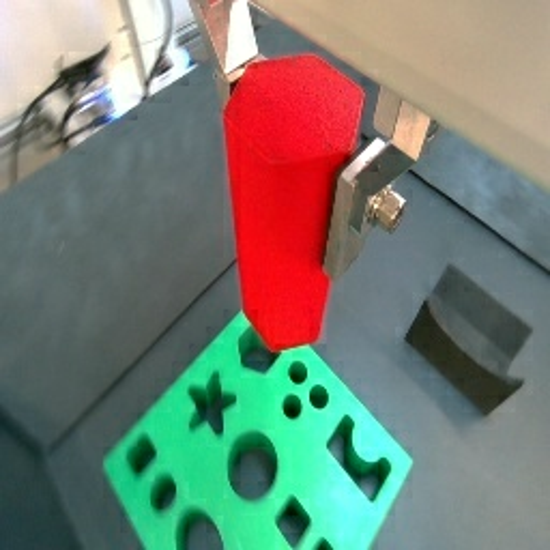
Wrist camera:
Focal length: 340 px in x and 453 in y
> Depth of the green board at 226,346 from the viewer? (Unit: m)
Around 0.406 m.
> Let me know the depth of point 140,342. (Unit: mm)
I'd estimate 449 mm.
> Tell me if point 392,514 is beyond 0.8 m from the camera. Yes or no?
No.
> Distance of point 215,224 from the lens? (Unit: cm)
I'd estimate 50.1 cm.
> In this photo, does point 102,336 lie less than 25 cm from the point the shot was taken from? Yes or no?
No.
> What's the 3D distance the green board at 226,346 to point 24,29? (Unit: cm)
Somewhere around 65.4 cm.
